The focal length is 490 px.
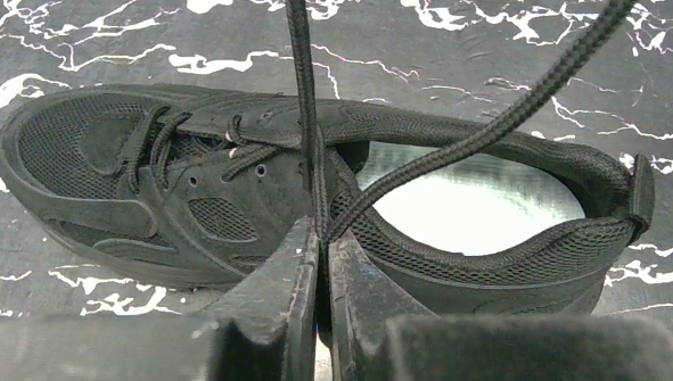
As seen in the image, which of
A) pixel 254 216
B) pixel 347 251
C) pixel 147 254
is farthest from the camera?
pixel 147 254

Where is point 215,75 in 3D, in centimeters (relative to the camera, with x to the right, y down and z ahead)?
(-7.3, -7.0, 29.6)

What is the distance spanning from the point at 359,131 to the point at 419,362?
0.137 metres

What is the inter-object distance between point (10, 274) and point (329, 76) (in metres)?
0.207

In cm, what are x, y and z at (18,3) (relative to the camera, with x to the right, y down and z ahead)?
(-21.6, -12.7, 32.5)

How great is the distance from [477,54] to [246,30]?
14.3cm

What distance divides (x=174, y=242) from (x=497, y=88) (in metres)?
0.196

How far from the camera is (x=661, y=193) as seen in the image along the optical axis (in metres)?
0.256

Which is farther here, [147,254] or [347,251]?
[147,254]

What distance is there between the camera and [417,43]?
11.64 inches

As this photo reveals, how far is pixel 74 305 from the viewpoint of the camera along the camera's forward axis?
254 millimetres

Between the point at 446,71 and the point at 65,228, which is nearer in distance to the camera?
the point at 65,228

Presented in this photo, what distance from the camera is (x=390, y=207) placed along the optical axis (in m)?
0.185

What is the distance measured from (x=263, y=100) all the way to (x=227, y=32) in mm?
137

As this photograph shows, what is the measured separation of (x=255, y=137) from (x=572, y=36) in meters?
0.221

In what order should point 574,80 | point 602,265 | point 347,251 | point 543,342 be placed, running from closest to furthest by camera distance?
point 543,342 < point 347,251 < point 602,265 < point 574,80

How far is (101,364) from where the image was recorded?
3.2 centimetres

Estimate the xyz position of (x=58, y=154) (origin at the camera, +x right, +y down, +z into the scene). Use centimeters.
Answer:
(-11.8, -1.6, 20.6)

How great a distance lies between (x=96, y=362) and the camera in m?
0.032

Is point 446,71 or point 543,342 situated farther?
point 446,71

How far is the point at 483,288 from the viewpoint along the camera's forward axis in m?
0.161

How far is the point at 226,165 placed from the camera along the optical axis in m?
0.178

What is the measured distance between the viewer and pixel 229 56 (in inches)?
11.82
